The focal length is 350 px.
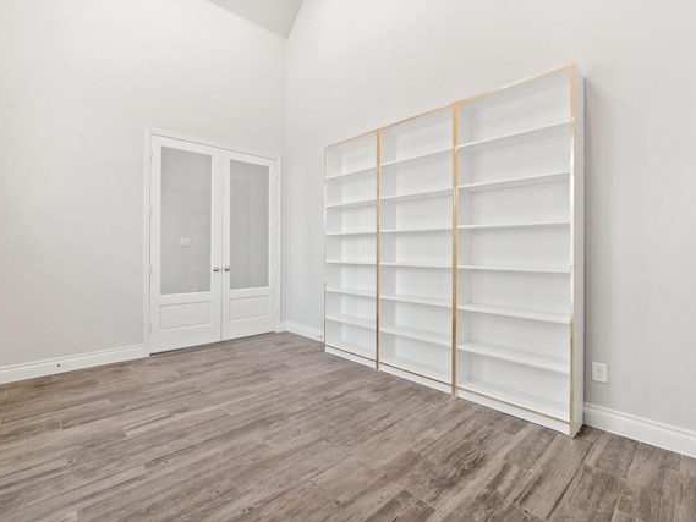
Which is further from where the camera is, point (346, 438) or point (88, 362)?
point (88, 362)

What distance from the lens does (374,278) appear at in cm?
377

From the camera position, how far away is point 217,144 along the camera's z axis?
4.28 metres

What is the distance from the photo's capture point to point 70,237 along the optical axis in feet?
10.8

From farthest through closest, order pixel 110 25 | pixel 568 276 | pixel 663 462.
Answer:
pixel 110 25 → pixel 568 276 → pixel 663 462

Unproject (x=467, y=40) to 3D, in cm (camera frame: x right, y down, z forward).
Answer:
(100, -185, 295)

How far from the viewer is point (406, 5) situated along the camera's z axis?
3.42 m

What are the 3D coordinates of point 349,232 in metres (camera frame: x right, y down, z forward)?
(0.01, -0.30, 3.72)

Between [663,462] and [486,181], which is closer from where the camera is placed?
[663,462]

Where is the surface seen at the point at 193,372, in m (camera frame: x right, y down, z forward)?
(-1.47, 1.06, 3.26)

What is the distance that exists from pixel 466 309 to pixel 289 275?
284 cm

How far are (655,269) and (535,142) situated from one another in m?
1.12

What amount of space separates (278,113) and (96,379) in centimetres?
390

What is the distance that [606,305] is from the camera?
228 cm

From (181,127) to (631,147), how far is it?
13.8 feet

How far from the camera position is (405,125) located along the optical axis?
10.6 feet

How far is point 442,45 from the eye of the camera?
313 centimetres

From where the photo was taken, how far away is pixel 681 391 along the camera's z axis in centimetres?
203

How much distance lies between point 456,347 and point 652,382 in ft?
3.75

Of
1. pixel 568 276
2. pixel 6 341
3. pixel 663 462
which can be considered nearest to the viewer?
pixel 663 462

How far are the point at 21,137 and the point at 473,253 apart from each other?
4119 mm

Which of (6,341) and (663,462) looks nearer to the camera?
(663,462)

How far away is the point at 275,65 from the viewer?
4.90m
